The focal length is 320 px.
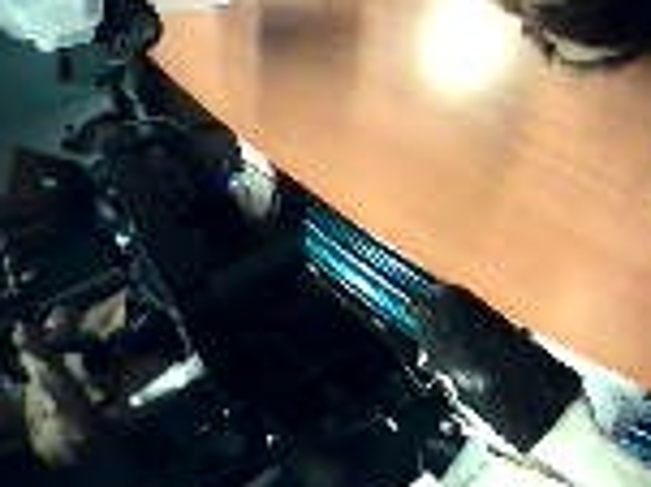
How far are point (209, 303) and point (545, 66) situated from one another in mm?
661

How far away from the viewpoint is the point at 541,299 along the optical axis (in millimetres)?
154

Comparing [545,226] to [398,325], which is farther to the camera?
[398,325]

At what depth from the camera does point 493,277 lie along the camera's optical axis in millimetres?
172

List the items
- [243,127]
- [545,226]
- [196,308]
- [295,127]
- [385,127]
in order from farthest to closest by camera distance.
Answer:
[196,308] → [243,127] → [295,127] → [385,127] → [545,226]

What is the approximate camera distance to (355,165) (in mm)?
218

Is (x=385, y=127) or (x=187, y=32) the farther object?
(x=187, y=32)

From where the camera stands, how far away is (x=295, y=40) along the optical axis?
8.28 inches

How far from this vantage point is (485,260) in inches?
6.73

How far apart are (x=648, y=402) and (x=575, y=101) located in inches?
9.05

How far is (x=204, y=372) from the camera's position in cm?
74.2

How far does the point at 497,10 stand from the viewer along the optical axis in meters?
0.10

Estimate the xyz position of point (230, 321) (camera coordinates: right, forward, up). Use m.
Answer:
(-0.196, 0.695, -0.161)

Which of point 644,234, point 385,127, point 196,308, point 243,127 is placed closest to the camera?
point 644,234

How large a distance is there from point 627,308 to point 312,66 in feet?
0.80

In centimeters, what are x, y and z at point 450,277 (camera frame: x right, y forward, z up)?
(7.6, 19.8, -2.4)

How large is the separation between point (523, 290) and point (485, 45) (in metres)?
0.13

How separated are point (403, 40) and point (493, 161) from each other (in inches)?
3.17

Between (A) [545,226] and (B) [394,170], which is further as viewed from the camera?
(B) [394,170]

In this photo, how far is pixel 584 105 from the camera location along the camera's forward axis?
9.3cm

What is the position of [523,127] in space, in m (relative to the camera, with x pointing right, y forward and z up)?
(0.086, 0.118, 0.049)

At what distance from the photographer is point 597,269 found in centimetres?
12.1

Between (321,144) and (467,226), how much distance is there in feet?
0.41
